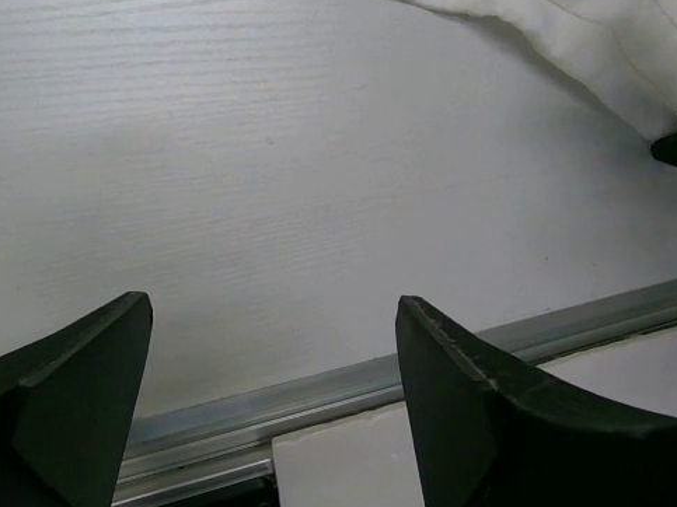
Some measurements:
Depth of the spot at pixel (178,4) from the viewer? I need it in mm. approximately 247 mm
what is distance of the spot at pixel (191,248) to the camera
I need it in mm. approximately 272 mm
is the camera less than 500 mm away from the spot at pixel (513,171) yes
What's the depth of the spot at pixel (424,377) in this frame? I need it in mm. approximately 120 mm
